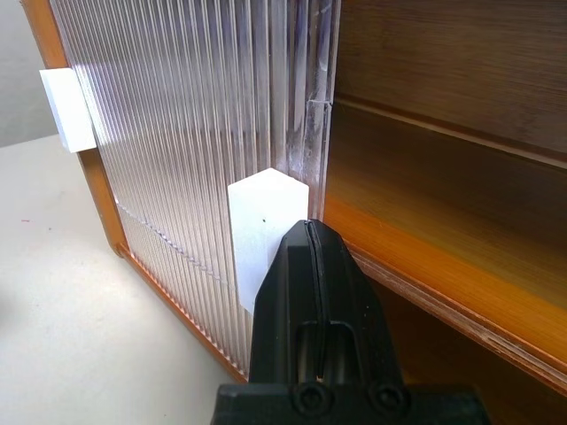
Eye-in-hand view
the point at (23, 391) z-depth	237 mm
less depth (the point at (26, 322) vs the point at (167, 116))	The point at (167, 116)
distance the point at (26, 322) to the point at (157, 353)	119 mm
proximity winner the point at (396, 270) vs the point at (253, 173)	The point at (253, 173)
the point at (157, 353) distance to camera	258 mm
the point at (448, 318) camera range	124 mm
